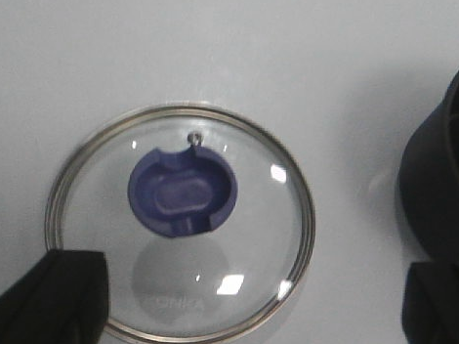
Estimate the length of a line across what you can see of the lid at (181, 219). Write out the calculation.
Real size ~ 17.0 cm
Endpoints: (112, 123), (258, 325)
Size in the image = sqrt((258 - 112)**2 + (325 - 123)**2) = 249 px
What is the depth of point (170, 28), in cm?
37.9
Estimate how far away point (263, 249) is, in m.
0.320
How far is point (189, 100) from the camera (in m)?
0.357
